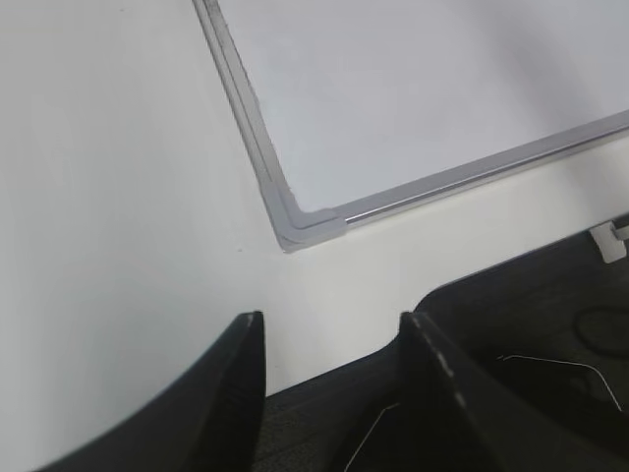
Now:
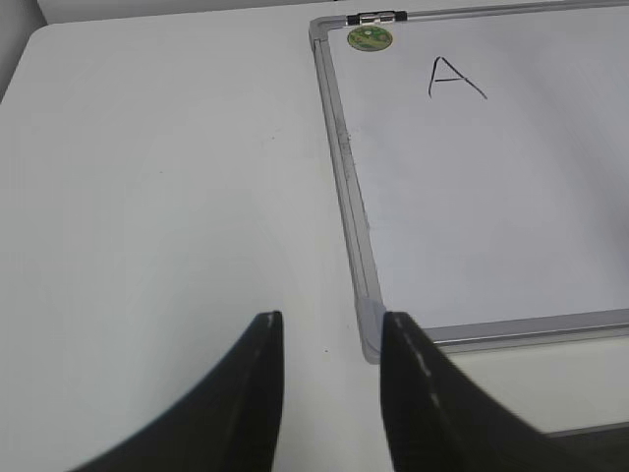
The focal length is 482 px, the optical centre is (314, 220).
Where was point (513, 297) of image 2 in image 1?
[417, 154]
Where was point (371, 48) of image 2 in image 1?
out of view
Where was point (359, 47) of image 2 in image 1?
out of view
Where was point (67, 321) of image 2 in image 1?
out of view
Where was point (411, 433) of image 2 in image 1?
on the gripper
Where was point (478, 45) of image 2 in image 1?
out of view
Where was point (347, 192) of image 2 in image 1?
[226, 62]
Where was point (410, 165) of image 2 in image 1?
[292, 15]
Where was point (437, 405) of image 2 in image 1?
on the gripper
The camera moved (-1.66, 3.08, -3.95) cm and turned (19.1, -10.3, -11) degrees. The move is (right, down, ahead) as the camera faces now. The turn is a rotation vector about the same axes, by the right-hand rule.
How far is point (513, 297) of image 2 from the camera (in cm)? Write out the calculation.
Same point in image 1: (417, 154)
Lens distortion: small
With the camera's turn undone = (417, 154) rotated by (-19.1, 10.3, 11) degrees = (511, 348)
Disparity in y = 348 - 297 = 51 px
Pixels from centre = 348 - 220 = 128 px
Depth = (focal length * move down - pixels from centre * move ahead) / disparity = (482 * 3.08 - 128 * (-3.95)) / 51 = (1484.56 - (-505.6)) / 51 = 1990.16 / 51 = 39.0 cm
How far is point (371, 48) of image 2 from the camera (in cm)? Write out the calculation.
Same point in image 1: out of view, so can't triangulate
Depth: about 59.9 cm
